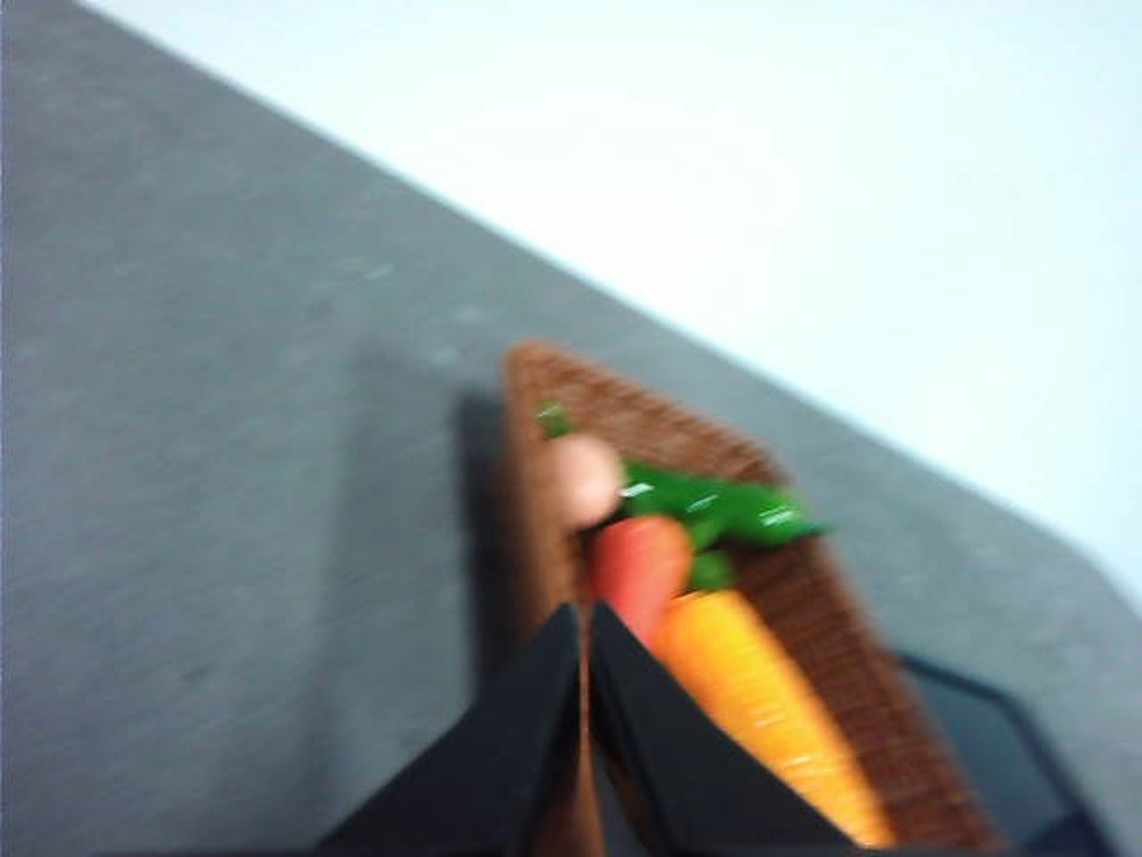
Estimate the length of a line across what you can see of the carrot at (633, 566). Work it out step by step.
Actual size ≈ 4.4 cm
Opposite edges: (595, 543), (676, 592)
Apparent size = sqrt((676 - 595)^2 + (592 - 543)^2) = 95 px
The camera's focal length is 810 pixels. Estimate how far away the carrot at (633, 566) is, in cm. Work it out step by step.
Distance = focal length * actual size / apparent size = 810 * 4.4 / 95 = 37.5 cm
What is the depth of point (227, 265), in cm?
44.1
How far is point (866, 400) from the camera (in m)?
0.906
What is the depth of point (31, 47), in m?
0.504
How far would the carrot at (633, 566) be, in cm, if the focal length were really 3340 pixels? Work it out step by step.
Distance = focal length * actual size / apparent size = 3340 * 4.4 / 95 = 154.7 cm
